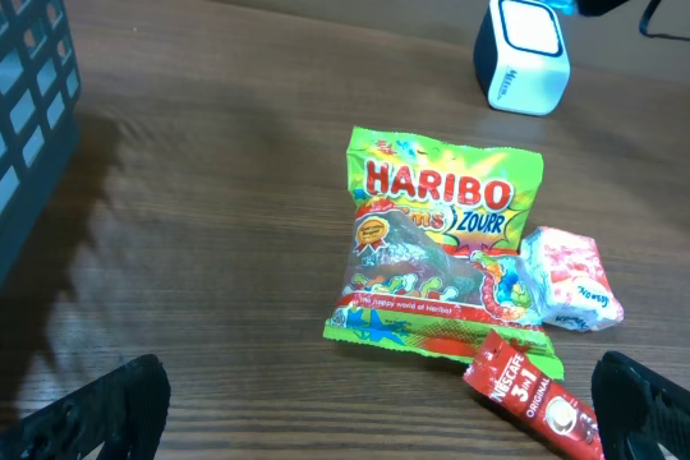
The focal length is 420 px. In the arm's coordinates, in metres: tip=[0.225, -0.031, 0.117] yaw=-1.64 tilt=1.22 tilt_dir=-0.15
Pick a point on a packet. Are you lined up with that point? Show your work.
Packet: at (463, 187)
Spot straight below the gripper: below the picture
Error right in the picture ≈ 0.075 m
Error up in the picture ≈ 0.181 m
Picture right, in the arm's axes = (cos(yaw), sin(yaw)) = (cos(-1.64), sin(-1.64)) = (-0.069, -0.998)
Picture up, in the arm's axes = (-sin(yaw), cos(yaw)) = (0.998, -0.069)
Move = error right × picture right + error up × picture up = 0.075 × (-0.069, -0.998) + 0.181 × (0.998, -0.069) = (0.175, -0.087) m
Target = tip + move = (0.225, -0.031) + (0.175, -0.087) = (0.400, -0.118) m
Length of the move = √(0.175² + (-0.087)²) = 0.195 m
Lined up (within 0.02 m)? 0.195 ≥ 0.02, so no
